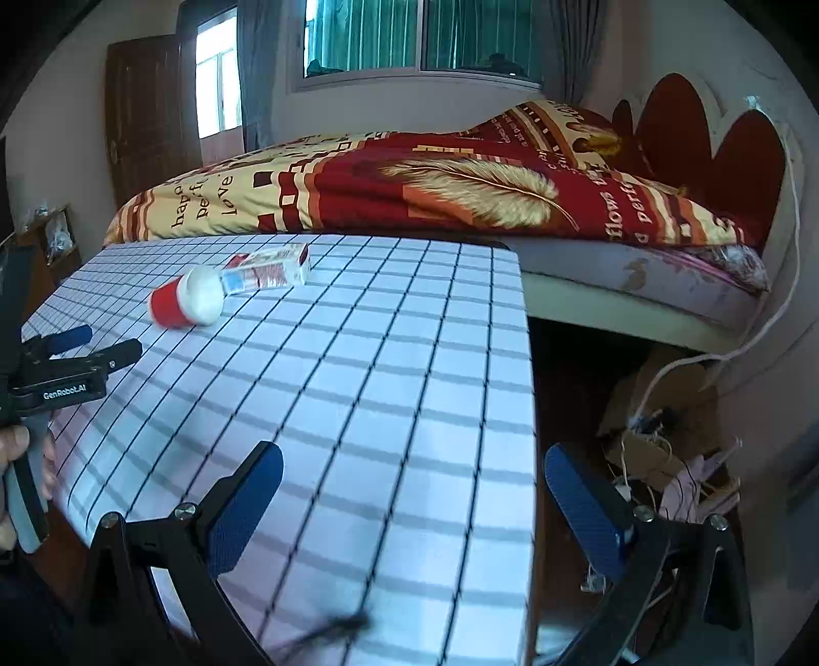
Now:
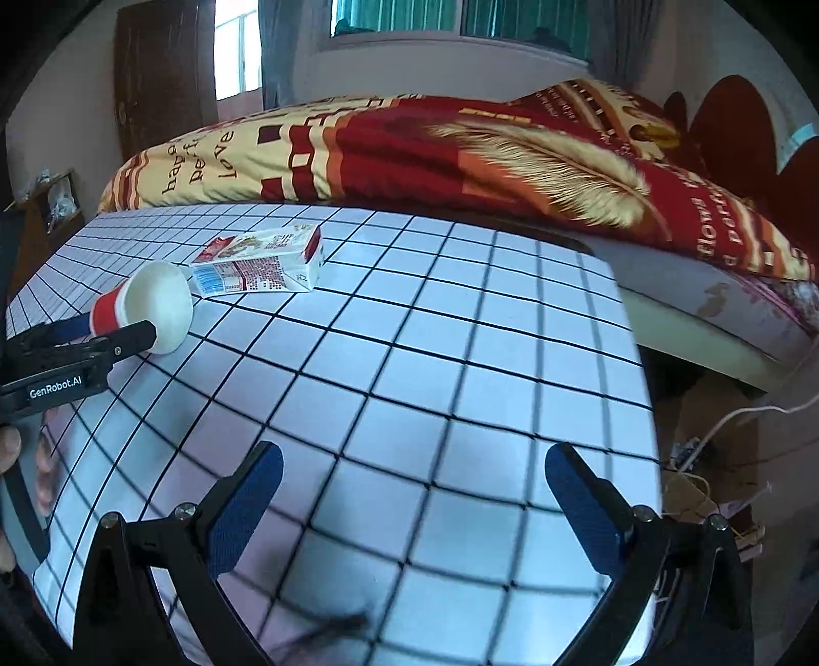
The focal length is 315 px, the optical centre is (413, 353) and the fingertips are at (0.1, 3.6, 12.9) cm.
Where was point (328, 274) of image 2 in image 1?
[313, 276]
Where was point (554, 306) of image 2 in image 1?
[462, 289]
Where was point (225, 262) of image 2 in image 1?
[247, 268]
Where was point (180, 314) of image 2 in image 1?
[213, 307]
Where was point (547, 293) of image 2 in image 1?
[459, 277]
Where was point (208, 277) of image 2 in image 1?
[232, 280]
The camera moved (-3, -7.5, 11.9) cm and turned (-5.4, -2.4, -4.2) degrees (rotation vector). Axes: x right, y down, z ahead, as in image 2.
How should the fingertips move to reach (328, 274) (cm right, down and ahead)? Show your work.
Match in image 1: (313, 276)
Lens distortion: too large to triangulate
Estimated depth ≈ 24.6 cm
Right of the camera ≈ -7.0 cm
Down from the camera ≈ -6.4 cm
From the fingertips = (right, down, depth) − fingertips = (-7.0, -6.4, 24.6) − (0.1, 3.6, 12.9) = (-7.1, -10.0, 11.7) cm
If I closed now, would that point be between the fingertips? no
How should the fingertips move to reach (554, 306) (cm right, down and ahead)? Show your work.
Match in image 1: (462, 289)
Lens distortion: too large to triangulate
Estimated depth ≈ 22.6 cm
Right of the camera ≈ 11.0 cm
Down from the camera ≈ -3.7 cm
From the fingertips = (right, down, depth) − fingertips = (11.0, -3.7, 22.6) − (0.1, 3.6, 12.9) = (10.9, -7.3, 9.7) cm
If I closed now, would that point be between the fingertips? no
